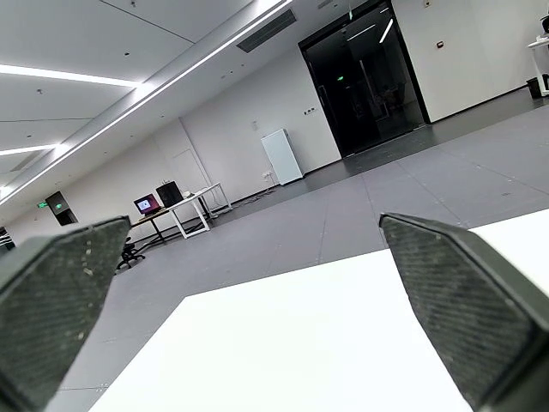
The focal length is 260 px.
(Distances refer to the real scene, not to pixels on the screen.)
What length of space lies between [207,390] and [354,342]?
0.726 ft

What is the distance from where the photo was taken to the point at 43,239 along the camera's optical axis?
0.194ft

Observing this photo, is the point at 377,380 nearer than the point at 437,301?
No

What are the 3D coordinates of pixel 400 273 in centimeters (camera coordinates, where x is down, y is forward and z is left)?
(1.9, 8.7, -4.3)

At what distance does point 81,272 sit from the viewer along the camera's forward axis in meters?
0.07

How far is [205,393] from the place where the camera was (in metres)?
0.37

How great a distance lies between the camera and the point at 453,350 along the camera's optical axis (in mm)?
64

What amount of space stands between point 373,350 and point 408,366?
4.5 centimetres

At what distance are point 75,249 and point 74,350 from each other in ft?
0.08

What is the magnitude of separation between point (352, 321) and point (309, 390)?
118 mm

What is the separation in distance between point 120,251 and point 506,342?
106mm

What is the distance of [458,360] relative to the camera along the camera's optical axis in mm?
63

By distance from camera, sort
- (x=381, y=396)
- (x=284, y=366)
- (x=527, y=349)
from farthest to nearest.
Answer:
(x=284, y=366), (x=381, y=396), (x=527, y=349)

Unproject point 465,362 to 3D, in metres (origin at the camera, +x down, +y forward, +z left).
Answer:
(0.034, 0.060, -0.045)

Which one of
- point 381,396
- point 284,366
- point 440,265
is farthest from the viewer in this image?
point 284,366

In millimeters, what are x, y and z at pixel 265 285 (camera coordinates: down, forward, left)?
(163, 621, 17)

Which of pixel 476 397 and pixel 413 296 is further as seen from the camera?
pixel 413 296

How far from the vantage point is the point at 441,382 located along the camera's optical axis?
246 millimetres

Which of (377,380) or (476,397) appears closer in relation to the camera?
(476,397)

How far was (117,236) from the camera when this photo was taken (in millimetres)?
87

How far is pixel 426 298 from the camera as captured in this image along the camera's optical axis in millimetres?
74

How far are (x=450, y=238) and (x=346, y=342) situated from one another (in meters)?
0.33

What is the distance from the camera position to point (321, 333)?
38.1 cm
